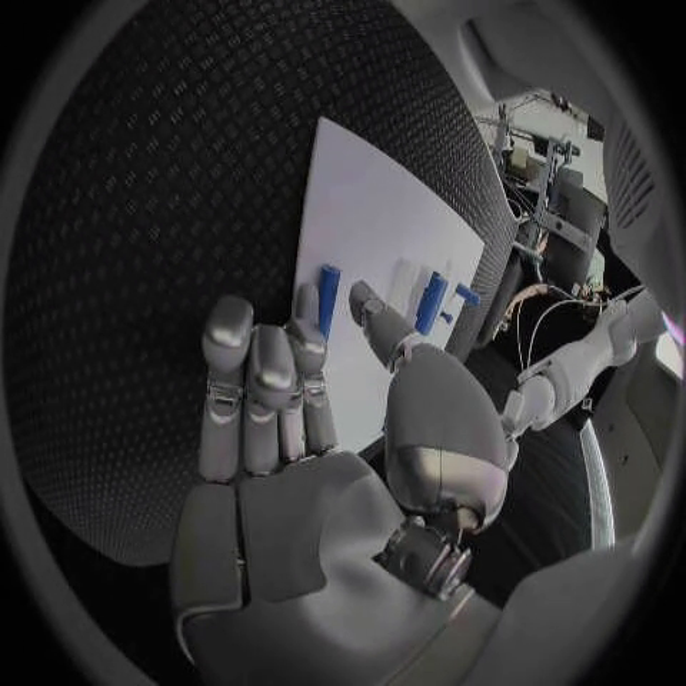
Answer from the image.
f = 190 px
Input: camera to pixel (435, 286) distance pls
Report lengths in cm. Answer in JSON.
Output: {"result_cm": 19.2}
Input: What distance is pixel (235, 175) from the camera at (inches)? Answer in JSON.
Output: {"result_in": 3.2}
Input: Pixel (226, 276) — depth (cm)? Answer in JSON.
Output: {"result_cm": 10.5}
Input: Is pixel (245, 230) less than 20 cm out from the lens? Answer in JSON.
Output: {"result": true}
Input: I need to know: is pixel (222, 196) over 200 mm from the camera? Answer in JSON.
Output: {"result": false}
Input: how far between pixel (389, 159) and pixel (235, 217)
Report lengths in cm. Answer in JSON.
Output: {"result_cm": 11.9}
